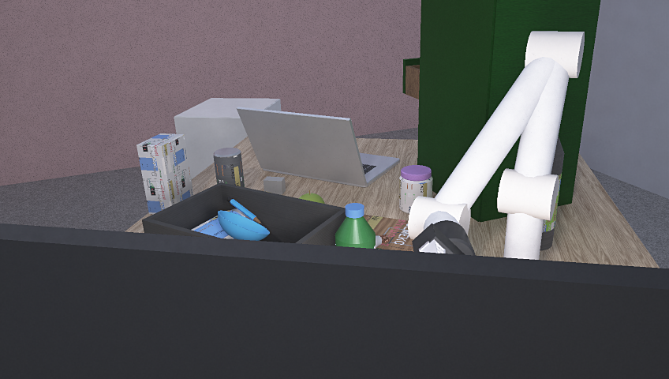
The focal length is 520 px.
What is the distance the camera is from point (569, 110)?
1106 millimetres

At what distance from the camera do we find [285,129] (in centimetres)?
132.3

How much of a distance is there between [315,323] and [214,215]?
0.80 metres

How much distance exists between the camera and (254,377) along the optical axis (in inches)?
12.39

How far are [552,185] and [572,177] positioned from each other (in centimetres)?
47.0

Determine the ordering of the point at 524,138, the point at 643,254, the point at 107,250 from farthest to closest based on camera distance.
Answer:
the point at 643,254 > the point at 524,138 > the point at 107,250

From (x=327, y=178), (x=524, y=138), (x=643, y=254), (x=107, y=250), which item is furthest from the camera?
(x=327, y=178)

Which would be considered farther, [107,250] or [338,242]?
[338,242]

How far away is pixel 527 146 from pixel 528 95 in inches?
3.04

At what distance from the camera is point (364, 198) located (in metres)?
1.27

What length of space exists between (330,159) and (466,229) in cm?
58.1

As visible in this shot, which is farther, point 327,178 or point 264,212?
point 327,178

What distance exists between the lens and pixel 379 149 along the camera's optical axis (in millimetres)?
1631

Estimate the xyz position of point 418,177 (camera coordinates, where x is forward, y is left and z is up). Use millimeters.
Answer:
(1136, -182, 27)

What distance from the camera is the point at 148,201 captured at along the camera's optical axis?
1.22 m

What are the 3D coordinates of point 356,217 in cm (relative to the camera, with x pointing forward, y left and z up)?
(81.7, -3.4, -4.4)

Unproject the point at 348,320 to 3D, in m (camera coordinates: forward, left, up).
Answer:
(0.285, -0.008, -0.072)

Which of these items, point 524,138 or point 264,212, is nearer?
point 524,138

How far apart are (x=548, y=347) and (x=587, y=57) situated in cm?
97.2

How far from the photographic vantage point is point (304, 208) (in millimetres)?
962

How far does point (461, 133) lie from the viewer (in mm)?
1137

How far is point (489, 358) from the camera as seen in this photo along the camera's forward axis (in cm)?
27.5

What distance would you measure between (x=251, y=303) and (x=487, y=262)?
0.430 ft
